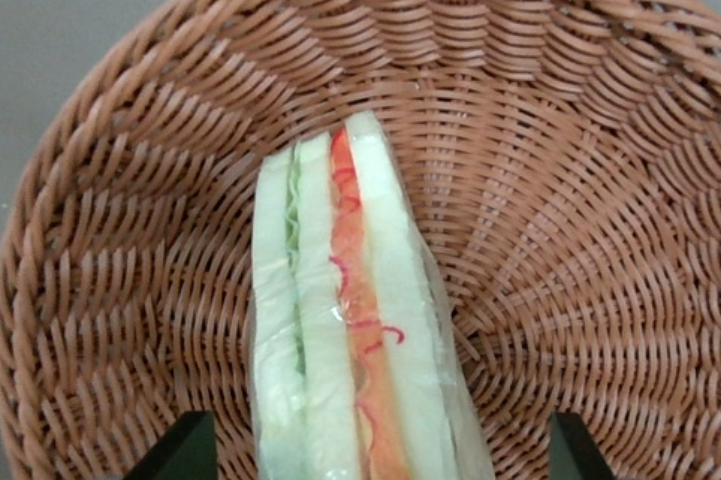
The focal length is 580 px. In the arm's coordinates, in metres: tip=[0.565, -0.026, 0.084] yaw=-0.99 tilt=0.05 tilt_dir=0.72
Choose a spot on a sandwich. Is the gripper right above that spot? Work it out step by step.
Sandwich: at (359, 365)
Where the gripper would land: (387, 423)
Offset right in the picture ~ -0.006 m
Offset up in the picture ~ 0.022 m
Picture right, in the arm's axes = (cos(yaw), sin(yaw)) = (cos(-0.99), sin(-0.99)) = (0.549, -0.836)
Picture up, in the arm's axes = (-sin(yaw), cos(yaw)) = (0.836, 0.549)
Move = offset right * picture right + offset up * picture up = -0.006 * (0.549, -0.836) + 0.022 * (0.836, 0.549) = (0.015, 0.017) m
Target = tip + move = (0.565, -0.026) + (0.015, 0.017) = (0.580, -0.009) m
Distance to move = sqrt(0.015**2 + 0.017**2) = 0.023 m
Lined up (within 0.02 m)? 0.023 >= 0.02, so no
